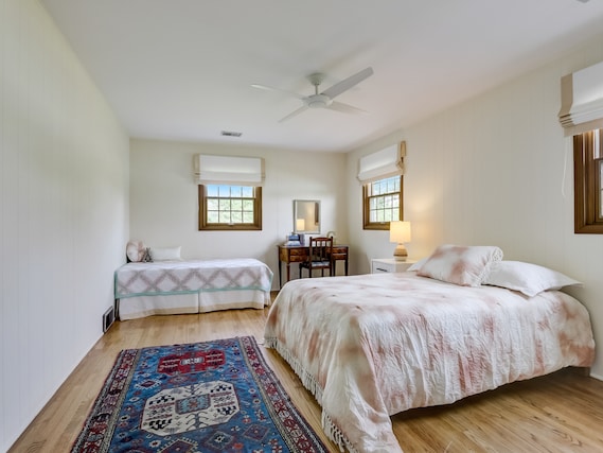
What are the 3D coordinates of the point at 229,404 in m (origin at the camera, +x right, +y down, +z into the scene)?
(-0.45, 1.11, 2.03)

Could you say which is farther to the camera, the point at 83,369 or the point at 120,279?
the point at 120,279

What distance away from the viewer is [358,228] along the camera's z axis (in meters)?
5.62

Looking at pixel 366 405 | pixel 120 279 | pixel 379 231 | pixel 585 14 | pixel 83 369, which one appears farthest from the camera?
pixel 379 231

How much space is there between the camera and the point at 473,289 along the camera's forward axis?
7.91ft

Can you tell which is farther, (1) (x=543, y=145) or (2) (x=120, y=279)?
(2) (x=120, y=279)

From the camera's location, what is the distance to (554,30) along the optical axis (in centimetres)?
223

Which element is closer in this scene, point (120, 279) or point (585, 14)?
point (585, 14)

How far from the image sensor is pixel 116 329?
11.7ft

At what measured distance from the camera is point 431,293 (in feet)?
7.58

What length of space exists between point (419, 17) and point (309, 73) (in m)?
0.99

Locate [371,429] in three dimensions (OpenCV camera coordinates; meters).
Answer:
(0.33, 0.97, 1.56)

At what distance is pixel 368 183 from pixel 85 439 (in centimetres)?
457

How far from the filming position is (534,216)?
2.77 m

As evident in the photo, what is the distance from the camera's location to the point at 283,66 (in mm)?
2678

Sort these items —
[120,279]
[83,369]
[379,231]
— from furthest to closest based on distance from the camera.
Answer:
[379,231] > [120,279] > [83,369]

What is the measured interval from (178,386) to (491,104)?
11.9ft

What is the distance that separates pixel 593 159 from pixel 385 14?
6.06ft

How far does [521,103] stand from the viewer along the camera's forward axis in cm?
286

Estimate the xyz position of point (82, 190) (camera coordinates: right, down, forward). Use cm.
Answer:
(-183, -30, 271)

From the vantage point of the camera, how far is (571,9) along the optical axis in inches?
79.0

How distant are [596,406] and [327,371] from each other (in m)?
1.70

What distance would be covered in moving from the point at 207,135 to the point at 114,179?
56.1 inches
